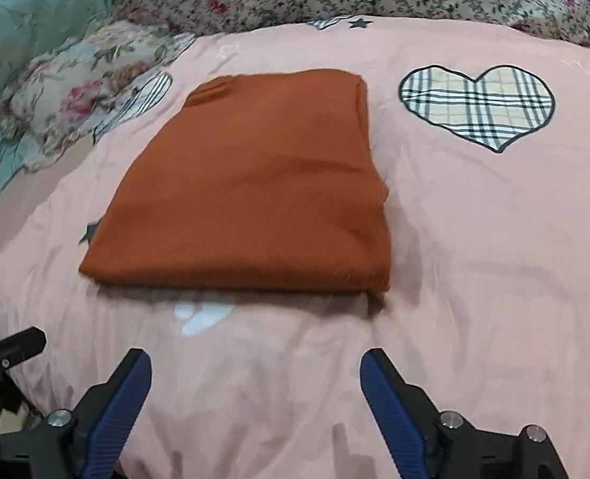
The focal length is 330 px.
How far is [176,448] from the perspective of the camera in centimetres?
15.3

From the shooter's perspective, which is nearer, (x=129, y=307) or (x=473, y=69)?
(x=129, y=307)

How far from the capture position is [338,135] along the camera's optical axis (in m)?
0.236

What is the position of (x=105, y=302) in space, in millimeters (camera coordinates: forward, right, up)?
(224, -149, -48)

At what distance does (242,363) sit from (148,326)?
7.6 cm

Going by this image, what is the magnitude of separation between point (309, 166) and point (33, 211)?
0.415 meters

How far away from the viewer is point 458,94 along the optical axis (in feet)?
1.092

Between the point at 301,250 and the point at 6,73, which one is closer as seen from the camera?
the point at 301,250

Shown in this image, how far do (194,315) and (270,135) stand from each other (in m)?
0.149

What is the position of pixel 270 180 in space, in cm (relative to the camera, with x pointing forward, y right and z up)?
(22.6, -1.7, 4.1)

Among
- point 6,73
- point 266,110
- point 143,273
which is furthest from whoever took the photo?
point 6,73

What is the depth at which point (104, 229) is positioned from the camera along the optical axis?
0.763 ft

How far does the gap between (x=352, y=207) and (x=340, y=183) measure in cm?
2.0

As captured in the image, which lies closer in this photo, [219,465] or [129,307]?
[219,465]

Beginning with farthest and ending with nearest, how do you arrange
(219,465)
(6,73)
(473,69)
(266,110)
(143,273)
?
(6,73) → (473,69) → (266,110) → (143,273) → (219,465)

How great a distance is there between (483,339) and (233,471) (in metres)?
0.155

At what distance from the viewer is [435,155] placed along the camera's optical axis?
273mm

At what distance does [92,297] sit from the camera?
0.230m

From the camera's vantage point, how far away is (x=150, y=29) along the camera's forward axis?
0.604 metres

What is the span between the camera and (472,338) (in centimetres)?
15.6

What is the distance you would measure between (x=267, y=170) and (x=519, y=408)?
0.714ft

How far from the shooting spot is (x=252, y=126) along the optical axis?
0.266 meters

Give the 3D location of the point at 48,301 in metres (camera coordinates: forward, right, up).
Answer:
(0.236, -0.225, -0.054)
